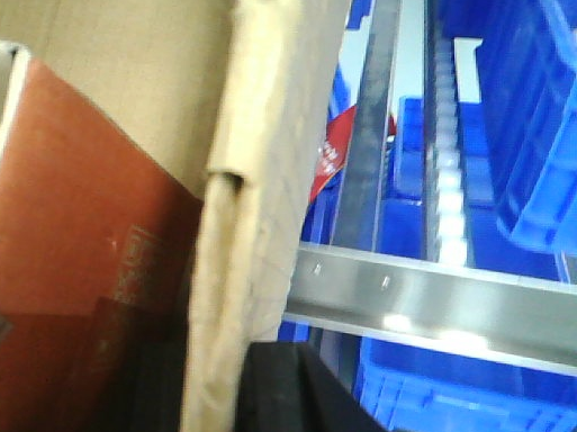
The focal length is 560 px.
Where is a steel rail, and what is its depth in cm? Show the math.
Location: (420, 289)
Edges: (429, 349), (443, 267)
Size in pixels = sqrt((443 - 429)^2 + (349 - 267)^2) = 83 px
True size ≈ 7.2 cm
Depth = focal length * true size / size in pixels = 560 * 7.2 / 83 = 48.6 cm
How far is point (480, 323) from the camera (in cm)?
46.8
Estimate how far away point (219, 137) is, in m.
0.082
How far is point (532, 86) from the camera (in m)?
0.504
